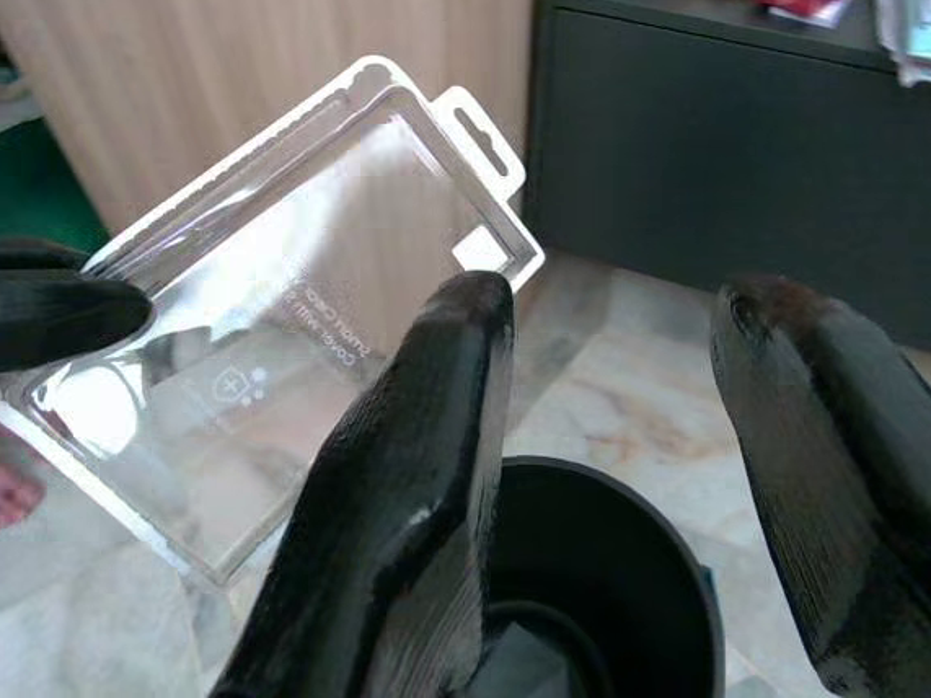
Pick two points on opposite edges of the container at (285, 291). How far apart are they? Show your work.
Real size ≈ 17.9 cm
Opposite edges: (87, 491), (475, 101)
Apparent size = sqrt((475 - 87)^2 + (491 - 101)^2) = 550 px
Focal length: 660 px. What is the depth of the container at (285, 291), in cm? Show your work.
Distance from the camera = focal length * real size / apparent size = 660 * 17.9 / 550 = 21.5 cm
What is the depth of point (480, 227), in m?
0.26
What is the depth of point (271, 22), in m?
0.57
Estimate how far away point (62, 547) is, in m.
0.79
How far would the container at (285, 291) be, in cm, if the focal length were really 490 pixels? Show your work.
Distance from the camera = focal length * real size / apparent size = 490 * 17.9 / 550 = 15.9 cm
